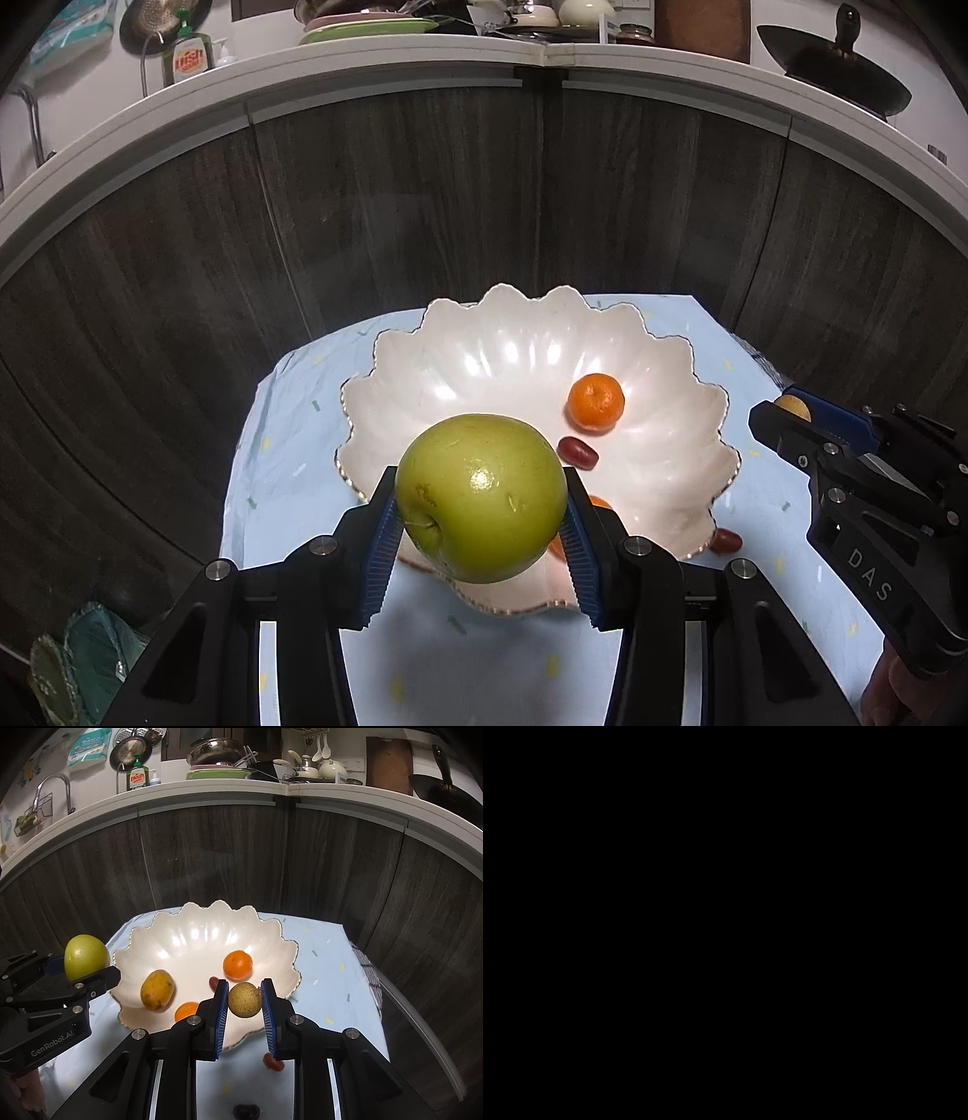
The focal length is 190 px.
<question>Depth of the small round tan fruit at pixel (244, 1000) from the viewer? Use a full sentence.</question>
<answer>The depth of the small round tan fruit at pixel (244, 1000) is 0.099 metres.</answer>
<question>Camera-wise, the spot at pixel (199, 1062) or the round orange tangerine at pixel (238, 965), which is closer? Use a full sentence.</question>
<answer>Between the spot at pixel (199, 1062) and the round orange tangerine at pixel (238, 965), the one that comes first in depth is the spot at pixel (199, 1062).</answer>
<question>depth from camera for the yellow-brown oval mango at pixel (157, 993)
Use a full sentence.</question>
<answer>The depth of the yellow-brown oval mango at pixel (157, 993) is 0.228 metres.</answer>
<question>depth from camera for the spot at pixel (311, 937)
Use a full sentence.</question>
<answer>Looking through the camera, the spot at pixel (311, 937) is about 0.376 metres away.</answer>
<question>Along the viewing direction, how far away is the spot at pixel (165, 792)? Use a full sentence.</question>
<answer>Seen from the camera, the spot at pixel (165, 792) lies at a depth of 0.315 metres.</answer>
